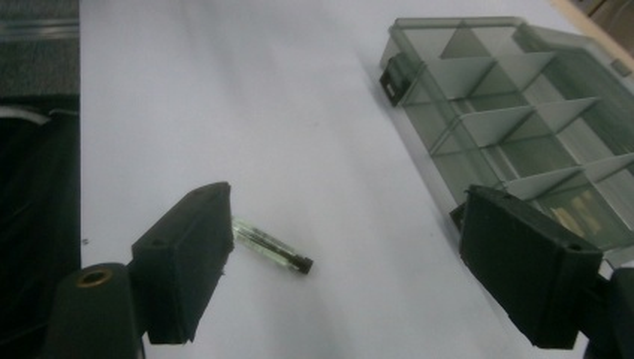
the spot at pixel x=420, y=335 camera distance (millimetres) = 166
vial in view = yes
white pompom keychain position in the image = no white pompom keychain visible
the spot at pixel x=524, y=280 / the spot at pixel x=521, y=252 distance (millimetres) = 6
